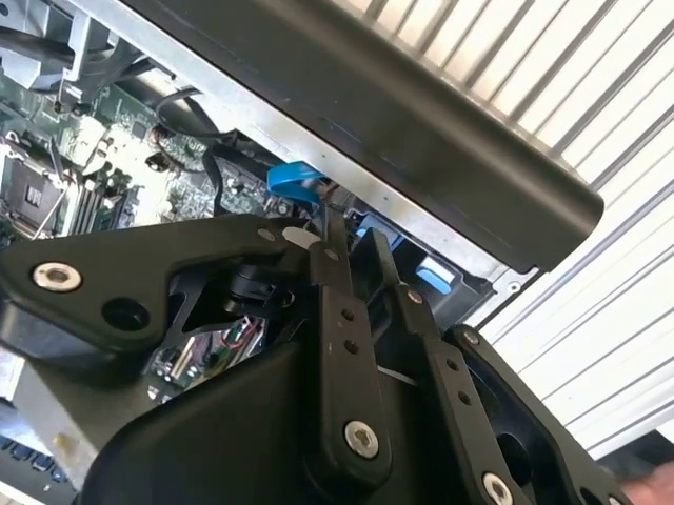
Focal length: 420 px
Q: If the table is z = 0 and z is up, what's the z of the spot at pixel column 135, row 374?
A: about 10.3 inches
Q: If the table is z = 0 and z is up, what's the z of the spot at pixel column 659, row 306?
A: about 0.0 inches
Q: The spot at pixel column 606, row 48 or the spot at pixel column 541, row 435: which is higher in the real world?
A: the spot at pixel column 541, row 435
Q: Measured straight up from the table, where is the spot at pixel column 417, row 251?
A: about 5.6 inches
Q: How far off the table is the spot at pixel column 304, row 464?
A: about 10.6 inches
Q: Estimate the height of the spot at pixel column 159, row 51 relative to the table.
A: about 6.1 inches
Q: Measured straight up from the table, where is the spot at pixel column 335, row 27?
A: about 6.1 inches
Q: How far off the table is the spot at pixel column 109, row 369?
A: about 10.4 inches
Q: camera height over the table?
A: about 12.1 inches
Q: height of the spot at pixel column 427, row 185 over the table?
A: about 6.3 inches
